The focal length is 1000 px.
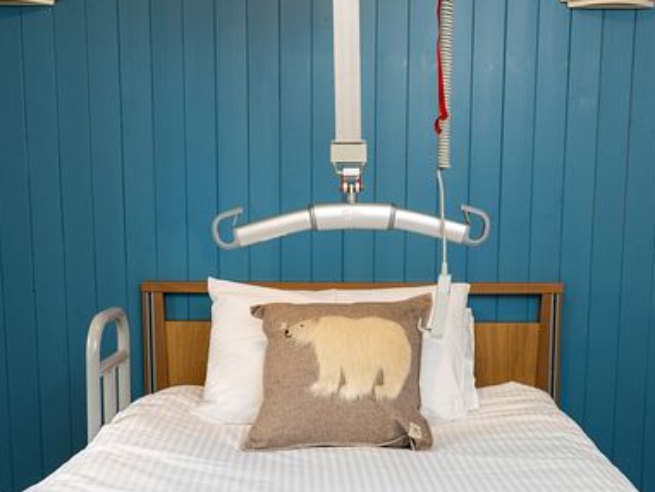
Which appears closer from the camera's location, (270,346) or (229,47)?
(270,346)

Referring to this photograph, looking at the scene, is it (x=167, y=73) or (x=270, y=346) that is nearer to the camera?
(x=270, y=346)

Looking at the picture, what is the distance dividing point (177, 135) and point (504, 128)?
3.06 ft

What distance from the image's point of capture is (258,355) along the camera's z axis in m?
2.60

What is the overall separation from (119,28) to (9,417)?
118 cm

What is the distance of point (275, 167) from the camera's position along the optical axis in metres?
2.91

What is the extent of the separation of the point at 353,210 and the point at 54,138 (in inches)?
66.8

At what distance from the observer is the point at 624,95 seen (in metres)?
2.85

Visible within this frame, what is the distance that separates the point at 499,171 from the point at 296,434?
1038 millimetres

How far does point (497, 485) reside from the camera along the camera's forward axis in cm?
197

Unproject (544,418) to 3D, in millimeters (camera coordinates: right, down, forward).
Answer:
(535, 426, 2435)

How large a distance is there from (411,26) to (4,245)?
1332mm

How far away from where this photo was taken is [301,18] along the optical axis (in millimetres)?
2873

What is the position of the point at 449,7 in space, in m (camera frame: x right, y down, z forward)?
(0.19, -0.37, 1.59)

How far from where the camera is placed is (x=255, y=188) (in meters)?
2.91

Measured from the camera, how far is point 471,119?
9.40 feet

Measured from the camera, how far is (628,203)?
2869 mm

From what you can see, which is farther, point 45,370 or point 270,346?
point 45,370

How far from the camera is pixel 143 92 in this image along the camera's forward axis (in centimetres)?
292

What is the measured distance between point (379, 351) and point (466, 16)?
104 centimetres

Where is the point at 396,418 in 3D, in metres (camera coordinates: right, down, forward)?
(0.16, 0.40, 2.30)
